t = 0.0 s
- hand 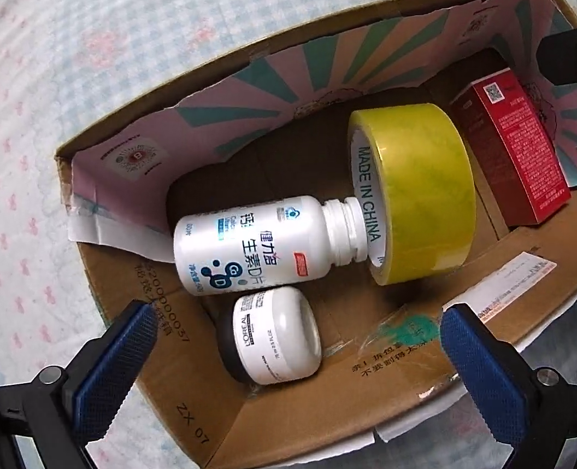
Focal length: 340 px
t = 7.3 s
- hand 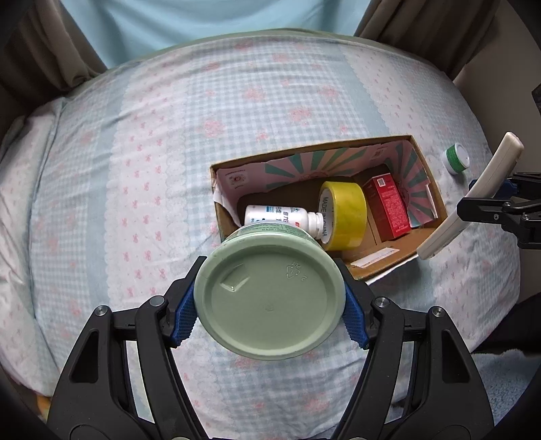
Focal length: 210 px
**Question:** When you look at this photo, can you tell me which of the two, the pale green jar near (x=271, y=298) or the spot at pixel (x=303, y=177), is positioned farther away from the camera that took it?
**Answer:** The spot at pixel (x=303, y=177)

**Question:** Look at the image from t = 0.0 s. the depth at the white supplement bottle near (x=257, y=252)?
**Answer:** 17 cm

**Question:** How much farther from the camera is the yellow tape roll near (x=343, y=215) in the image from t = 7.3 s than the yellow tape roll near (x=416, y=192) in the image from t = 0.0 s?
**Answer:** 11 cm

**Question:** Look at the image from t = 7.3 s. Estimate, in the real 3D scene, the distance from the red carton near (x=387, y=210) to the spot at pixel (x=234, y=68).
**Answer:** 47 cm

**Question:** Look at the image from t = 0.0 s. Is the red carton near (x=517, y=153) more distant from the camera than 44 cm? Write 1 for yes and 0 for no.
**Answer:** 0

